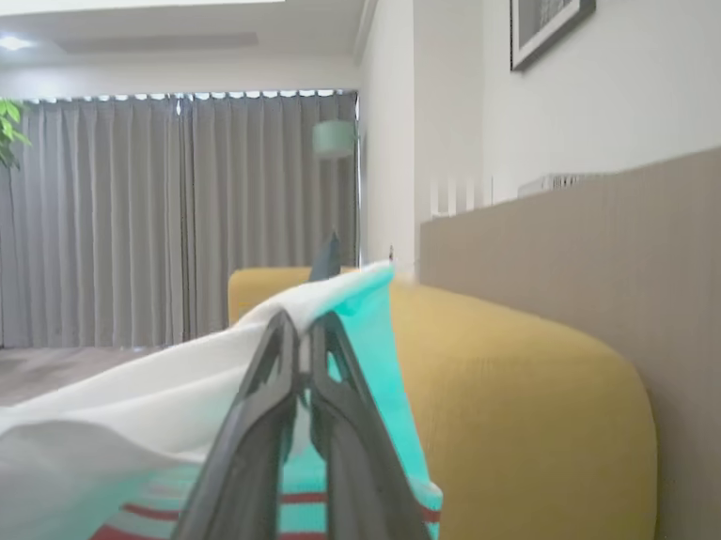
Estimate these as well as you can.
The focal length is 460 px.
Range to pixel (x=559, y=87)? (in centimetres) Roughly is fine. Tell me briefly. In camera coordinates, pixel (x=559, y=87) has a depth of 139 centimetres.
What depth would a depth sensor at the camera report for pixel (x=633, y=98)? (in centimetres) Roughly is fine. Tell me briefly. The camera sees pixel (x=633, y=98) at a depth of 109 centimetres.
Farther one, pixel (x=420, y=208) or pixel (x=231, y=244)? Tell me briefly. For pixel (x=420, y=208) versus pixel (x=231, y=244), the deeper object is pixel (x=231, y=244).
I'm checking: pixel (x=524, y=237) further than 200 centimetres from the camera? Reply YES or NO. NO
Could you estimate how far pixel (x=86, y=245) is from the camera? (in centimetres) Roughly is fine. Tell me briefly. Measured from the camera, pixel (x=86, y=245) is 366 centimetres away.
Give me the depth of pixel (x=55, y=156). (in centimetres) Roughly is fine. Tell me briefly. The scene depth at pixel (x=55, y=156) is 362 centimetres.
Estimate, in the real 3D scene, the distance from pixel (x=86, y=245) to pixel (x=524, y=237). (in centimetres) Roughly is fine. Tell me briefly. Between pixel (x=86, y=245) and pixel (x=524, y=237), the distance is 374 centimetres.
